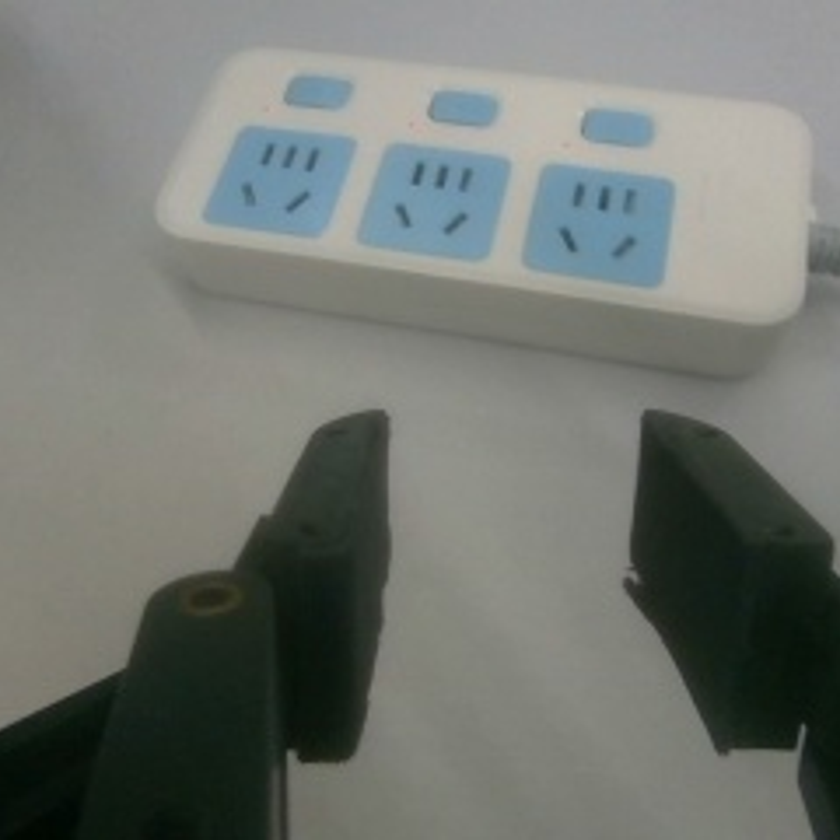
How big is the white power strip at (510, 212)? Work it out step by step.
Real size ≈ 16.5 cm
Edge pixels: (173, 173), (805, 247)
Apparent size = √((805 − 173)² + (247 − 173)²) = 636 px
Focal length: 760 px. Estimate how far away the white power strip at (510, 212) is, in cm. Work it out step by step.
Distance from the camera = focal length × real size ÷ apparent size = 760 × 16.5 ÷ 636 = 19.7 cm
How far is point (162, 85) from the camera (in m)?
0.259
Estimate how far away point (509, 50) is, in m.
0.258
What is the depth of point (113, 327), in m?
0.222
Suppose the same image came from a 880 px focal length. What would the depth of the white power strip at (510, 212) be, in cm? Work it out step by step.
Distance from the camera = focal length × real size ÷ apparent size = 880 × 16.5 ÷ 636 = 22.8 cm
